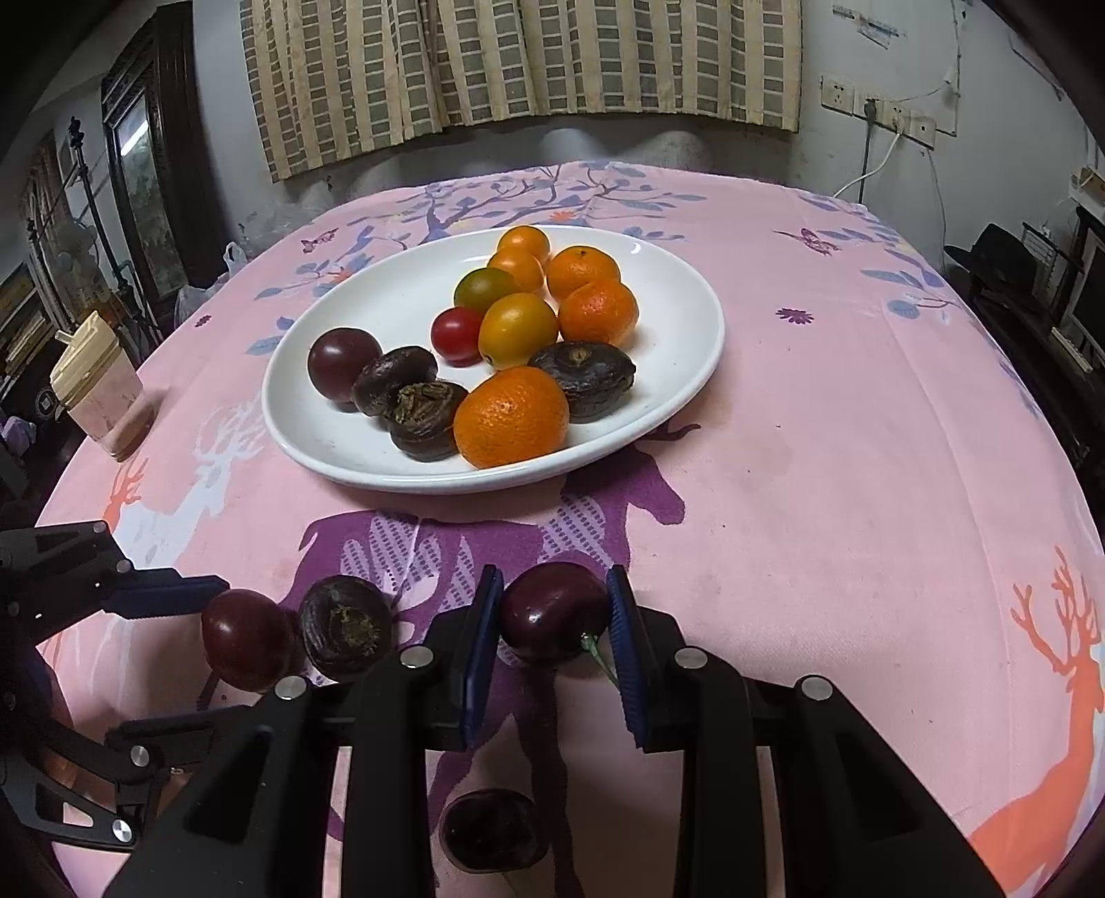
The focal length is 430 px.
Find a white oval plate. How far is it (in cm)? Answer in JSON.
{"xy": [677, 387], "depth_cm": 16.5}
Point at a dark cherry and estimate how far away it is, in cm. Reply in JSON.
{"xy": [553, 612], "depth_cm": 10.3}
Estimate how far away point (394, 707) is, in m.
0.06
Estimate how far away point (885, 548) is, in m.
0.13
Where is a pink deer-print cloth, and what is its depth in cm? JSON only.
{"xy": [829, 450], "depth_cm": 16.6}
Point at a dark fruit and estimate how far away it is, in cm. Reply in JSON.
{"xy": [491, 829], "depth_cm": 7.7}
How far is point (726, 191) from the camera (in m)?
0.44
